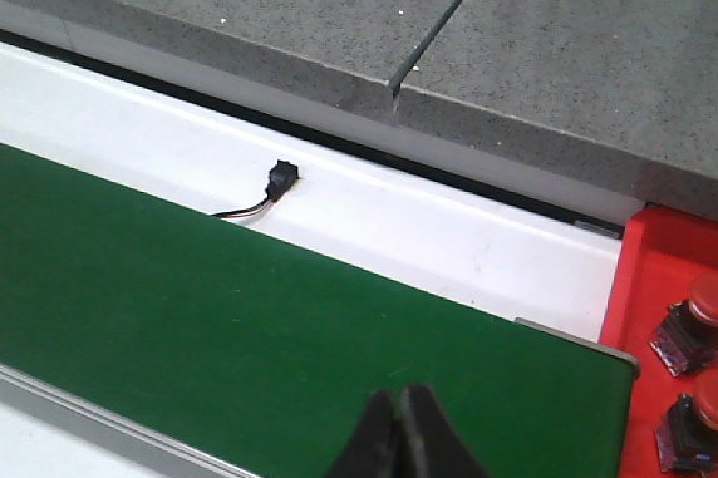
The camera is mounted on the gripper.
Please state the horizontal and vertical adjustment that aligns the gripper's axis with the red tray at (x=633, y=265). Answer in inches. Right by 6.8 inches, down by 3.6 inches
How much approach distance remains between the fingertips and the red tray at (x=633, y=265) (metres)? ~0.345 metres
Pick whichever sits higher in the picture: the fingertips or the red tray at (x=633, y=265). The red tray at (x=633, y=265)
